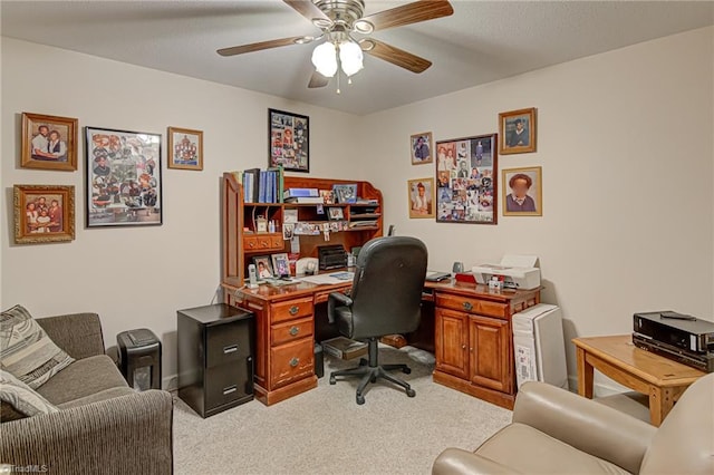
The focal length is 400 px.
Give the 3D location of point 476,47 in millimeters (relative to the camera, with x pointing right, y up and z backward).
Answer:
(788, 1249, -2641)

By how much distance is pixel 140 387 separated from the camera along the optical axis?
8.84ft

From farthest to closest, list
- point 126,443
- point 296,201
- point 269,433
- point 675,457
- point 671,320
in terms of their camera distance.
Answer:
point 296,201 > point 269,433 > point 671,320 > point 126,443 > point 675,457

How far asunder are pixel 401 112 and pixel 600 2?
218cm

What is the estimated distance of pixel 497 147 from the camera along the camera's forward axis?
3.36 metres

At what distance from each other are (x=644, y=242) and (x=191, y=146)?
3.33m

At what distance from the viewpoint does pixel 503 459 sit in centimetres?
146

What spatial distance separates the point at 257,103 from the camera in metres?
3.57

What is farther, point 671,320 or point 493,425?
point 493,425

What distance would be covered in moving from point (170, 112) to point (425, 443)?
9.59 feet

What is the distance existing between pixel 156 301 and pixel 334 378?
4.86 ft

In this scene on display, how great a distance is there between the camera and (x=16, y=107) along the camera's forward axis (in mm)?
2459

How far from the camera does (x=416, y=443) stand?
7.72 feet

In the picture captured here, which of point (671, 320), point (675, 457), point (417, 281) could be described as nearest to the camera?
point (675, 457)

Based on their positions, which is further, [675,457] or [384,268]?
[384,268]

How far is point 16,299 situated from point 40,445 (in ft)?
5.16

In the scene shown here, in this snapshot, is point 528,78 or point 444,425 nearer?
point 444,425

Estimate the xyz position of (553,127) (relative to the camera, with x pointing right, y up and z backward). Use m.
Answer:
(1.49, 0.83, -3.04)

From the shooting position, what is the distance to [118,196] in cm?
283

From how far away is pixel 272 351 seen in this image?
9.30ft

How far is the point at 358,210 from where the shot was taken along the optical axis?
4.23 meters

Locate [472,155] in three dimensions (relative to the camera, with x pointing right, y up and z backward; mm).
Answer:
(1009, 717, -3516)

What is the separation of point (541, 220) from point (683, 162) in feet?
3.04
